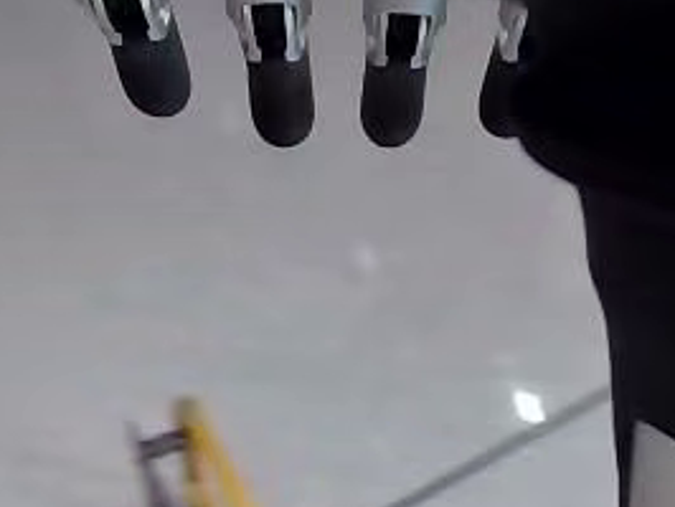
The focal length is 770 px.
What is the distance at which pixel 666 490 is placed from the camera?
0.211 feet

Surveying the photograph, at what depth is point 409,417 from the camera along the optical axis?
0.657 meters

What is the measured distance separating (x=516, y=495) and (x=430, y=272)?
26.5 centimetres

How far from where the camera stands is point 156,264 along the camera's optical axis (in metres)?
0.798

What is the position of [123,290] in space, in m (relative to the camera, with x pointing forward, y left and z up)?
(0.772, 0.205, -0.035)

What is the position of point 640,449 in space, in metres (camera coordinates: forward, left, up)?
(0.068, -0.028, -0.018)

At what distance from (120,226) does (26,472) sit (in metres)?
0.297

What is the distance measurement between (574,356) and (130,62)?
0.628m

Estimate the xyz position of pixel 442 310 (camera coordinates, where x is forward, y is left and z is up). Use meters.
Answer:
(0.753, -0.106, -0.056)

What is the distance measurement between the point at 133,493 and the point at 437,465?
9.29 inches

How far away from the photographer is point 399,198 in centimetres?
88.2

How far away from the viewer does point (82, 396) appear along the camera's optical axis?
67.3 centimetres

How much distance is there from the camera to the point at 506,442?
640 millimetres

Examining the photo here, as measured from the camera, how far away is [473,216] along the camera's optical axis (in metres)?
0.863

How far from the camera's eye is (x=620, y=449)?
73 mm

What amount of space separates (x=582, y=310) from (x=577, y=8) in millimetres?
742

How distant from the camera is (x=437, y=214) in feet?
2.830
